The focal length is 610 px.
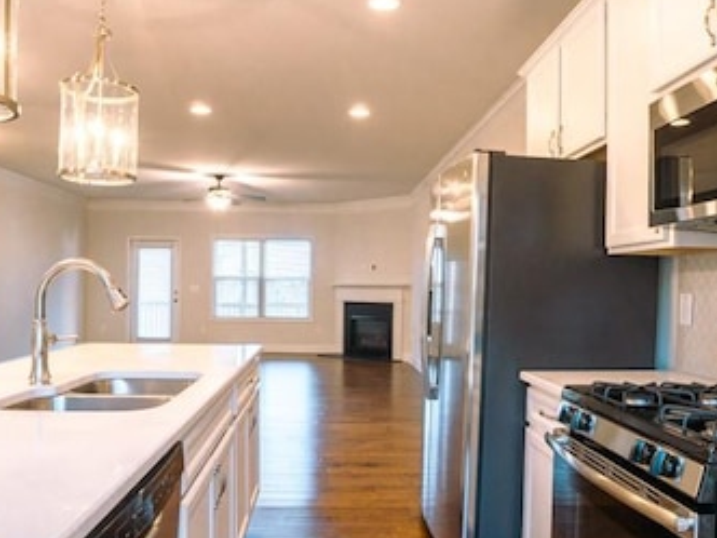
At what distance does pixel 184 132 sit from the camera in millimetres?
5800

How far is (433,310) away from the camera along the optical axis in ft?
9.60

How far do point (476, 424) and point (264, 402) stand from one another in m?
3.94

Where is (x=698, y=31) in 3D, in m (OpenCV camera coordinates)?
(0.94, -0.65, 1.74)

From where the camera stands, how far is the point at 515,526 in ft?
8.03

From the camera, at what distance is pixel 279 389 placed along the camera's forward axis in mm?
6828

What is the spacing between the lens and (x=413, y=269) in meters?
9.31

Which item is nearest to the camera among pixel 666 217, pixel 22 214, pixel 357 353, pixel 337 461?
pixel 666 217

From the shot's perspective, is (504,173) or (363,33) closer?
(504,173)

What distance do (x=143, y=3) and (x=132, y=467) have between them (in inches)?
106

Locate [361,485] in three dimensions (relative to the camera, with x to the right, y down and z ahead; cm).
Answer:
(2, 133, 372)

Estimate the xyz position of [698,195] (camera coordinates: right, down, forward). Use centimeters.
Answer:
(98, -21, 180)

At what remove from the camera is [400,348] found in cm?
982

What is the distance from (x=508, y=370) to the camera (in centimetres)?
243

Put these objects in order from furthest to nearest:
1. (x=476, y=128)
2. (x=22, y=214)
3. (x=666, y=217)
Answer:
(x=22, y=214), (x=476, y=128), (x=666, y=217)

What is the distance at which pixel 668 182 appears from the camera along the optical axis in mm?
1948

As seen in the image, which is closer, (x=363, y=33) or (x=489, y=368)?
(x=489, y=368)

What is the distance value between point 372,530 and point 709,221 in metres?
2.13

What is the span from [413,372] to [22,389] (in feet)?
22.8

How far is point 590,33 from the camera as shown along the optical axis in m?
2.55

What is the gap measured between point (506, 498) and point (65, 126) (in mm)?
2341

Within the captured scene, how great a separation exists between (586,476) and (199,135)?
5.04 metres
